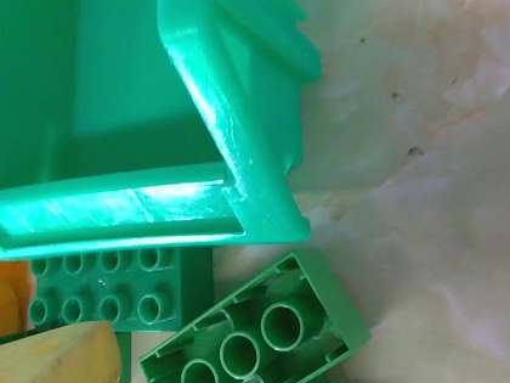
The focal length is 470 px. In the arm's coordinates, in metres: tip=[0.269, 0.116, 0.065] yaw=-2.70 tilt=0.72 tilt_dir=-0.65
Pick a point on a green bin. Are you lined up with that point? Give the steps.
Green bin: pixel (118, 58)
Where the gripper would land, going straight down: (391, 304)
Error right in the picture ≈ -0.105 m
Error up in the picture ≈ 0.095 m
Picture right, in the arm's axes = (cos(yaw), sin(yaw)) = (cos(-2.70), sin(-2.70)) = (-0.904, -0.427)
Picture up, in the arm's axes = (-sin(yaw), cos(yaw)) = (0.427, -0.904)
Move = error right × picture right + error up × picture up = -0.105 × (-0.904, -0.427) + 0.095 × (0.427, -0.904) = (0.135, -0.041) m
Goal = tip + move = (0.269, 0.116) + (0.135, -0.041) = (0.404, 0.075) m
Length of the move = √(0.135² + (-0.041)²) = 0.141 m
Lined up (within 0.02 m)? 0.141 ≥ 0.02, so no
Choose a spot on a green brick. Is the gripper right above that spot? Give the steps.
Green brick: pixel (290, 324)
Where the gripper would land, going straight down: (391, 304)
Error right in the picture ≈ -0.025 m
Error up in the picture ≈ -0.004 m
Picture right, in the arm's axes = (cos(yaw), sin(yaw)) = (cos(-2.70), sin(-2.70)) = (-0.904, -0.427)
Picture up, in the arm's axes = (-sin(yaw), cos(yaw)) = (0.427, -0.904)
Move = error right × picture right + error up × picture up = -0.025 × (-0.904, -0.427) + (-0.004) × (0.427, -0.904) = (0.021, 0.014) m
Goal = tip + move = (0.269, 0.116) + (0.021, 0.014) = (0.290, 0.130) m
Length of the move = √(0.021² + 0.014²) = 0.025 m
Lined up (within 0.02 m)? 0.025 ≥ 0.02, so no
